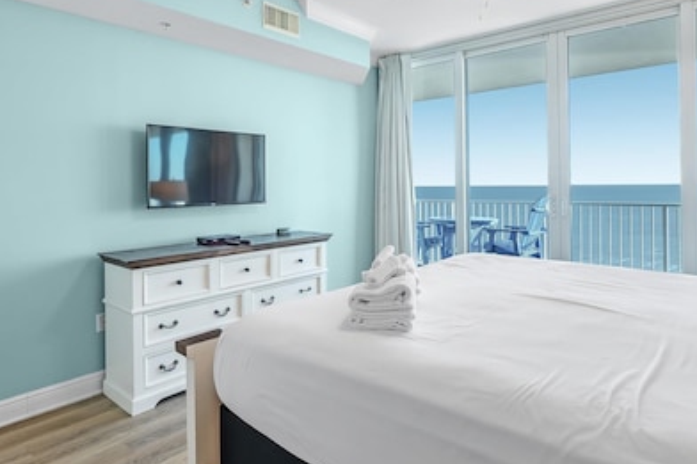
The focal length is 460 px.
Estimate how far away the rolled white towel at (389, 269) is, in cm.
173.4
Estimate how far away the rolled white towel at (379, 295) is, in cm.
154.1
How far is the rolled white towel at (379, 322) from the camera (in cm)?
150.6
